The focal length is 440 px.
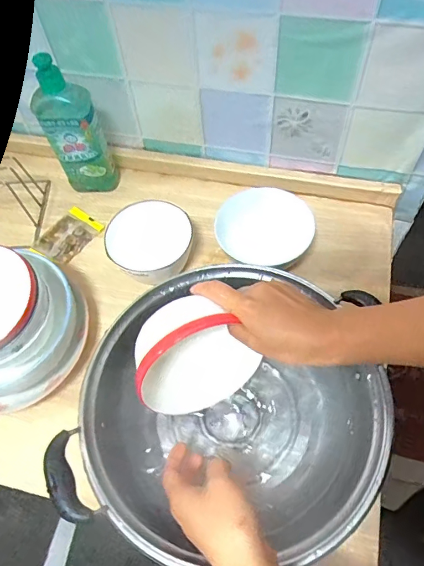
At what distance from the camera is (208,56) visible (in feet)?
1.752

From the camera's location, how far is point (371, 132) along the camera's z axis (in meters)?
0.557

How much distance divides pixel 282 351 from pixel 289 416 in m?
0.114

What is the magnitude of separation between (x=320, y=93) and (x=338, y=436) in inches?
15.49

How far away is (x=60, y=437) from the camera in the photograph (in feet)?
1.271

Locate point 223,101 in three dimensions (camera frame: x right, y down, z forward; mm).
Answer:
(16, -240, 581)

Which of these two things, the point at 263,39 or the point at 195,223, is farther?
the point at 195,223

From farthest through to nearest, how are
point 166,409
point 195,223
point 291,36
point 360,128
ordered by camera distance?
point 195,223
point 360,128
point 291,36
point 166,409

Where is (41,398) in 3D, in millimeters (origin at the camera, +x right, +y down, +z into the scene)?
(-203, 137, 522)

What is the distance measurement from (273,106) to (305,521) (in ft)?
1.548

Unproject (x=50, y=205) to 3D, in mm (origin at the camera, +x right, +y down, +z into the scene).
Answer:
(-250, -120, 681)

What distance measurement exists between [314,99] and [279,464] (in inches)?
16.62

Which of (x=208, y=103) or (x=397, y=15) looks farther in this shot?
(x=208, y=103)

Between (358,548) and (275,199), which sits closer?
(358,548)

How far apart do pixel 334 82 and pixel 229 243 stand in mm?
225

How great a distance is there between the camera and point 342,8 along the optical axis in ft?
1.494

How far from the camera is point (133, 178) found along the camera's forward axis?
690mm

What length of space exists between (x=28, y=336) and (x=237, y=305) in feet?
0.795

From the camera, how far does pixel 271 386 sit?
0.467 metres

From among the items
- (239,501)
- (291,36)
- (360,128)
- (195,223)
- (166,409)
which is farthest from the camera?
(195,223)

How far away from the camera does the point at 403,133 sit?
55.1 centimetres

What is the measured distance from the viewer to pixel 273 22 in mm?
483

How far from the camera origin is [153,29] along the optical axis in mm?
523
